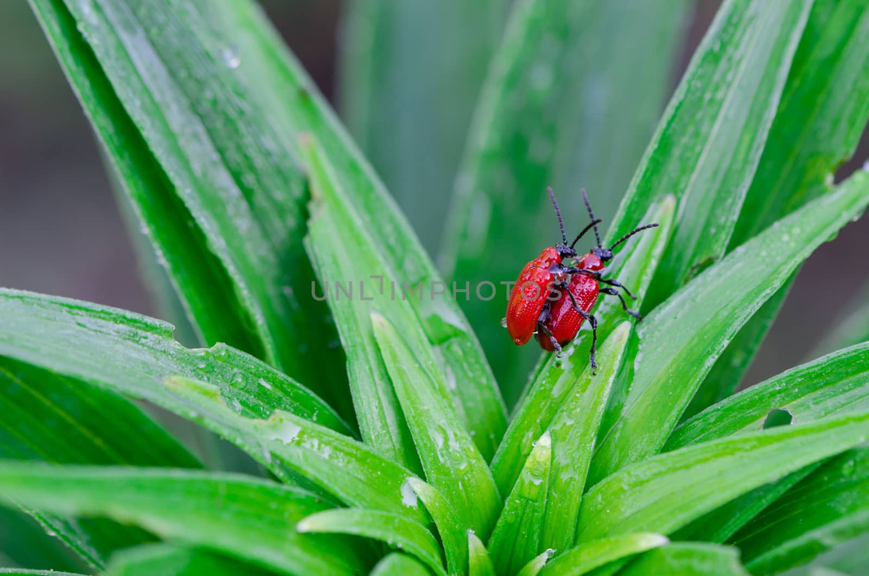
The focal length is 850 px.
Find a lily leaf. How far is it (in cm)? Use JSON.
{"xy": [575, 352], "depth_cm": 5.3}
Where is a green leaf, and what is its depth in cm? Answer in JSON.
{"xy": [395, 308], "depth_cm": 5.3}
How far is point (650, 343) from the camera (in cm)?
5.0
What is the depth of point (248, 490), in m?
0.041
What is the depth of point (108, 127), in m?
0.053
